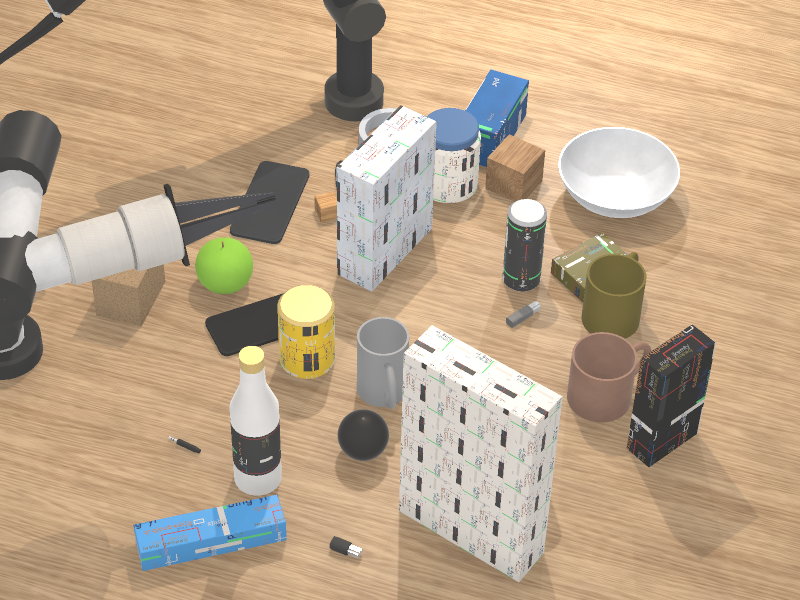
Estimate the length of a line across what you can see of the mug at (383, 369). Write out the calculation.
True size ~ 11.7 cm
Edge pixels: (383, 317), (383, 406)
Size in pixels = 406 - 317 = 89 px
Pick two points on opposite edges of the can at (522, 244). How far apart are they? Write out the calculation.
True size ~ 5.1 cm
Edge pixels: (505, 243), (543, 247)
Size in pixels = sqrt((543 - 505)**2 + (247 - 243)**2) = 38 px
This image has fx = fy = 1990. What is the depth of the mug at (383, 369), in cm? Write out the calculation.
Depth = focal length * true size / size in pixels = 1990 * 11.7 / 89 = 261.6 cm
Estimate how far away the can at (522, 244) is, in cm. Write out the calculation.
Depth = focal length * true size / size in pixels = 1990 * 5.1 / 38 = 267.1 cm
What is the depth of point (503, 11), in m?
3.176
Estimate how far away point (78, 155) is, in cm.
292.5
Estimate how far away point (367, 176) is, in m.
2.607
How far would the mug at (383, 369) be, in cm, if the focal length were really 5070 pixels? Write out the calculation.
Depth = focal length * true size / size in pixels = 5070 * 11.7 / 89 = 666.5 cm
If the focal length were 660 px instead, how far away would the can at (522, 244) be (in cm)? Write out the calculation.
Depth = focal length * true size / size in pixels = 660 * 5.1 / 38 = 88.6 cm
